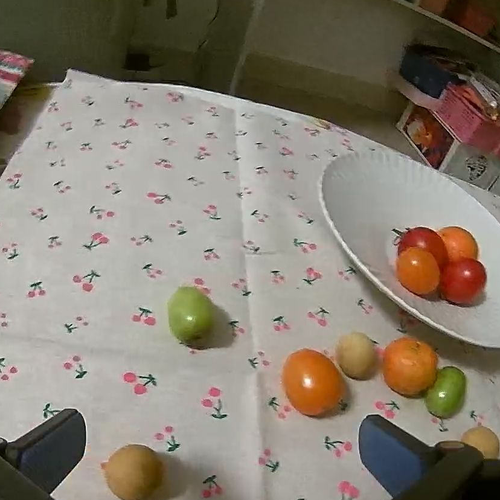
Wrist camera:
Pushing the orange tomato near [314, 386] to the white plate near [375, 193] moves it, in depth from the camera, farther
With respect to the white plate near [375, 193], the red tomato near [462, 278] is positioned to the right in the frame.
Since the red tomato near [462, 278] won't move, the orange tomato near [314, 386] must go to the right in the image to meet it.
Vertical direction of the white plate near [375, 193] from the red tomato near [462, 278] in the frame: up
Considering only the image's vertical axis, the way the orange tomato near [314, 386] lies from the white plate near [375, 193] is down.
